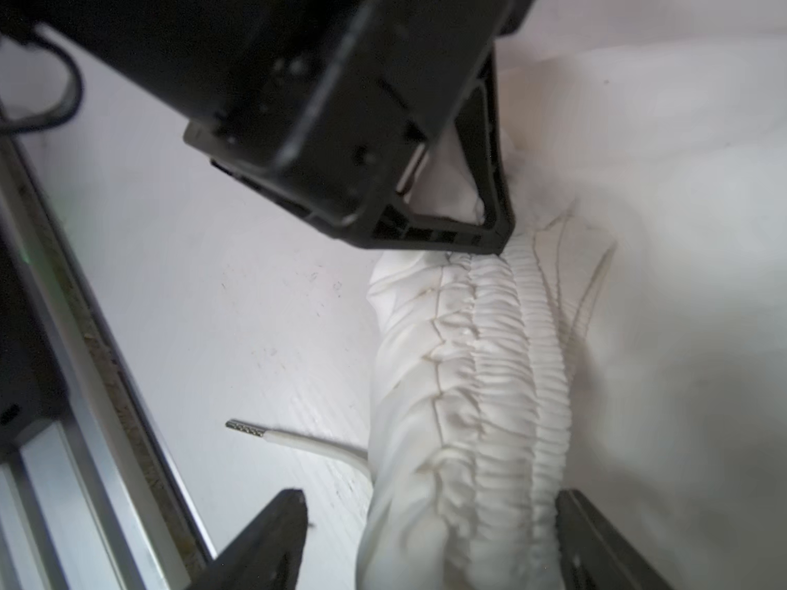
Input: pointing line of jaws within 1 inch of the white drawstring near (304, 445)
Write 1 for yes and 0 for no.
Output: 0
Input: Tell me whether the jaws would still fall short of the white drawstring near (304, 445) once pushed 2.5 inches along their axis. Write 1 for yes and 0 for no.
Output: 0
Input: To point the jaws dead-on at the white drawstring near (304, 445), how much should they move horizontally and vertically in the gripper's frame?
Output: 2.1 inches to the left, 1.3 inches down
